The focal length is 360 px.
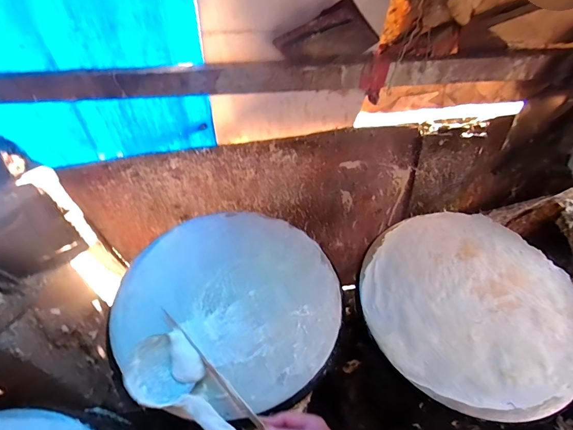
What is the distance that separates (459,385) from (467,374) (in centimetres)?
2.2

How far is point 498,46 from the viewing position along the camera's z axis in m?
0.692

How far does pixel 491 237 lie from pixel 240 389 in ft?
1.750

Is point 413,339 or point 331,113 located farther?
point 331,113

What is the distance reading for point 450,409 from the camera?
0.514 meters

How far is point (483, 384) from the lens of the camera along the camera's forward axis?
0.528m

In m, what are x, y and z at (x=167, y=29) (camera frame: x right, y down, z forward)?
(-0.201, -0.314, 0.631)

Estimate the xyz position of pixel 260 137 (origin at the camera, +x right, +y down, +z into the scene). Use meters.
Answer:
(-0.057, -0.175, 0.830)

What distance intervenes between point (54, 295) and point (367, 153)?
2.395ft

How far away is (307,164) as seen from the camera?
884 mm

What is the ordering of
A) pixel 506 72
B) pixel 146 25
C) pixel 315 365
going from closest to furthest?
1. pixel 315 365
2. pixel 146 25
3. pixel 506 72

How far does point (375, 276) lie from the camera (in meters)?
0.638

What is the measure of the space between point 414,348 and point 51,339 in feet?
2.230

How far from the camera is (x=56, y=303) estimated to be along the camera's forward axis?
720 mm

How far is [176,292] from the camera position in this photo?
603 mm

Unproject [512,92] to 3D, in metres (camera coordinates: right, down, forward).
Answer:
(0.483, -0.261, 0.769)

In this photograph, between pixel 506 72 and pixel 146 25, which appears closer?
pixel 146 25

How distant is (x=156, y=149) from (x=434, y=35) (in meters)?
0.611

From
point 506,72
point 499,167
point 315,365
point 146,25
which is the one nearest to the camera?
point 315,365

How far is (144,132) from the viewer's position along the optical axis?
78.8 cm

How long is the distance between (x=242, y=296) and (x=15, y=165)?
403 mm

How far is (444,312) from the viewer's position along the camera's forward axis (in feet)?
1.954

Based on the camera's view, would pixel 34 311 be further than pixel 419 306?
Yes
